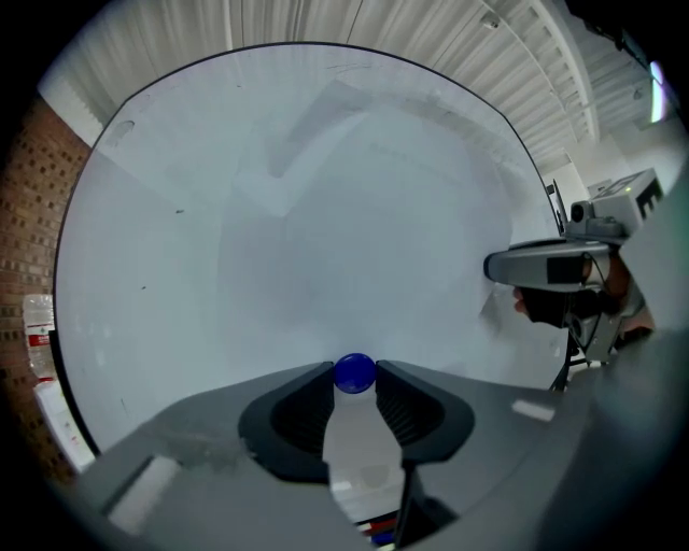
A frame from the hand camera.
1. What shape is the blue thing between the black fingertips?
It looks round.
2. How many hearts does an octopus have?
Three
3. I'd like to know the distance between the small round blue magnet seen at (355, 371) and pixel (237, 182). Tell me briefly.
Roughly 168 millimeters in a straight line.
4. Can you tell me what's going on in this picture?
A gripper with black fingertips holds a round blue object in front of a large whitish board, with a hand on another grey device off to the right.
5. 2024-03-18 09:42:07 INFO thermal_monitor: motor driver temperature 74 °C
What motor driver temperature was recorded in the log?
74 °C
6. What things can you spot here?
Whiteboard, gripper, blue round object, plastic bottle, brick-patterned surface, hand, grey device
